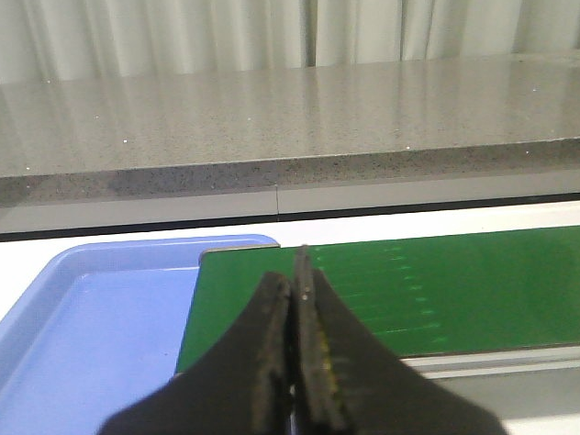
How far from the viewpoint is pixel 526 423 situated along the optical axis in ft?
1.108

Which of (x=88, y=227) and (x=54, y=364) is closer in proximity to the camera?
(x=54, y=364)

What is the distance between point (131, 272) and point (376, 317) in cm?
29.5

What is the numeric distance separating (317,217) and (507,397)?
324 millimetres

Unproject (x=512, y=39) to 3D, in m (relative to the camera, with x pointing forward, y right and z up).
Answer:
(1.000, 0.496, 0.396)

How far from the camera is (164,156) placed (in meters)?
0.578

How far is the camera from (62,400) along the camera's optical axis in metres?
0.365

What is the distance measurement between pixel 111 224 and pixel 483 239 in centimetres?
44.1

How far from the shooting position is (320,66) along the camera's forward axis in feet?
3.273

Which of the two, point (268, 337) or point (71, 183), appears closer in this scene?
point (268, 337)

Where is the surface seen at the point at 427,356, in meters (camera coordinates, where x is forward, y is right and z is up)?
(0.301, 0.089, -0.090)

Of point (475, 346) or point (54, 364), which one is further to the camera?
point (54, 364)

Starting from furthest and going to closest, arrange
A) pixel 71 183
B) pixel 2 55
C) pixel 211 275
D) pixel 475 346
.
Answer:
pixel 2 55, pixel 71 183, pixel 211 275, pixel 475 346

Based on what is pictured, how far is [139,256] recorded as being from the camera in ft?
1.644

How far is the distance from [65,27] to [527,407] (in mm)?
1020

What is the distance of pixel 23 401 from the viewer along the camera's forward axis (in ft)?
1.196

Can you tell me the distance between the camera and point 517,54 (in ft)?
3.330

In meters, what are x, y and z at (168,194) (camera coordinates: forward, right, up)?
(0.570, -0.153, 0.030)

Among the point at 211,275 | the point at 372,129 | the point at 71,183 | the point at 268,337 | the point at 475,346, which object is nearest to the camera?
the point at 268,337

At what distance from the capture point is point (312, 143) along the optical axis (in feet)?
1.949

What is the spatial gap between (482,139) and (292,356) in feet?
1.857

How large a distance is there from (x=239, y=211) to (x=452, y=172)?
0.922ft

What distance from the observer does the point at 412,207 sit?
61.4 cm
